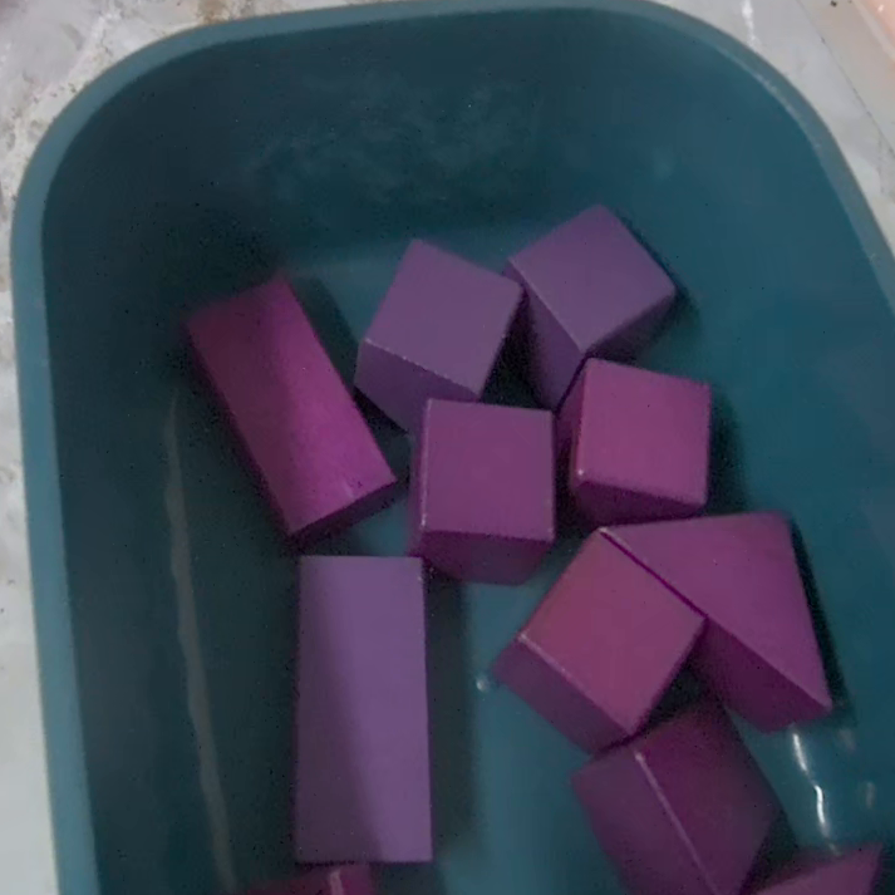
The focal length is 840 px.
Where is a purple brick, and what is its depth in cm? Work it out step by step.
Location: (294, 414)
Edges: (232, 298), (348, 522)
Size in the image = sqrt((348 - 232)**2 + (522 - 298)**2) = 252 px
Physical size ~ 6.0 cm
Distance = focal length * physical size / size in the image = 840 * 6.0 / 252 = 20.0 cm
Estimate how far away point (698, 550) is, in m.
0.178
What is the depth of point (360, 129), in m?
0.195
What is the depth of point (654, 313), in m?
0.201
